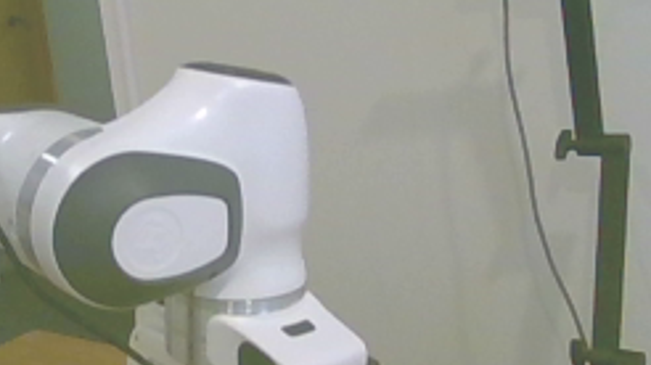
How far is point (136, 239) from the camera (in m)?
0.531
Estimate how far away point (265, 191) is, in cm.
58.1
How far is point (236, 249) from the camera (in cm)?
56.7
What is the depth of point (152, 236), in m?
0.534
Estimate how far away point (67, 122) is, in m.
0.597
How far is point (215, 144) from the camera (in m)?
0.564
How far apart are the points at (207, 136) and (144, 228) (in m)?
0.067
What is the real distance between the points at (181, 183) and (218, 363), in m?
0.124
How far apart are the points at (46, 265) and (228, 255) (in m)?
0.098
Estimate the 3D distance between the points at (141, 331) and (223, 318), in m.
0.116
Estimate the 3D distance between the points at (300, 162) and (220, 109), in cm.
6.0
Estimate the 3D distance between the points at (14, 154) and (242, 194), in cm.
13.3
